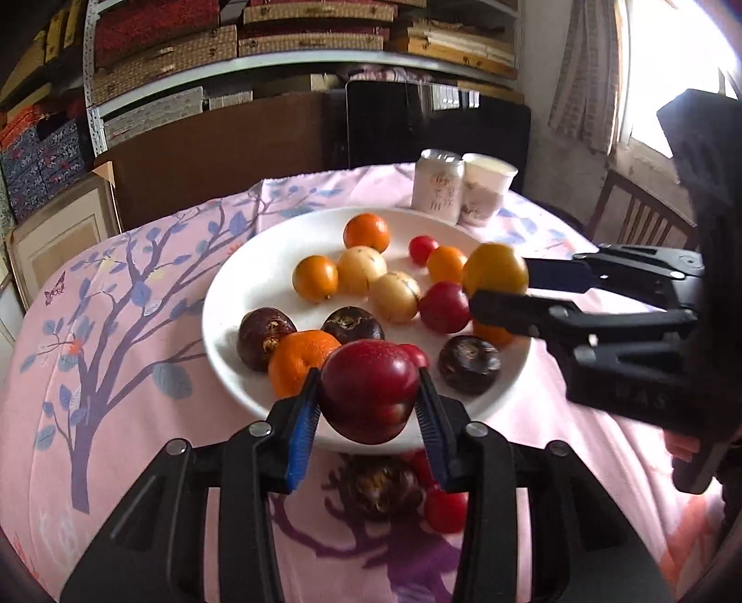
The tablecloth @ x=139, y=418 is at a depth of 14.8 cm.
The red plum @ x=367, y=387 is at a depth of 9.2 cm.
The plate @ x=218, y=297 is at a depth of 20.2 cm.
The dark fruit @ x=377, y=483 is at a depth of 12.3 cm.
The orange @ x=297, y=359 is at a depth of 14.4 cm.
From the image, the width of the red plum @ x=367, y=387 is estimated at 3.5 cm.
